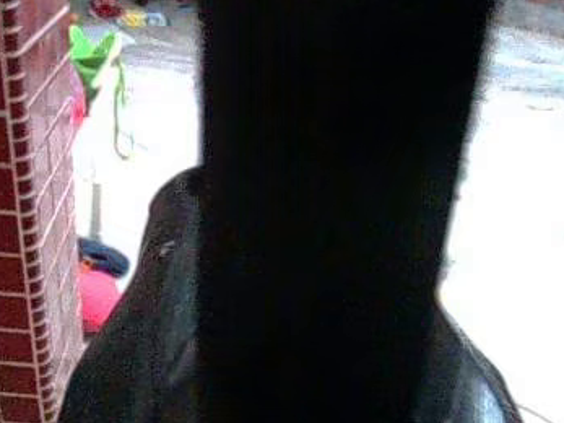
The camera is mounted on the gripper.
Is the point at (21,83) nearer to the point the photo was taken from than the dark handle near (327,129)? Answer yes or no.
No.
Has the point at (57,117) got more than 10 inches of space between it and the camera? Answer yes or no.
Yes.
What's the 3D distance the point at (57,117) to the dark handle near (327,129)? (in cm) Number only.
66.7
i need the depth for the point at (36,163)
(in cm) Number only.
60.0
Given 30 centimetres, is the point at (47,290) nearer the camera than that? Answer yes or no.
No.
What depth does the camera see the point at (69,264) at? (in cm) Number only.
79.5
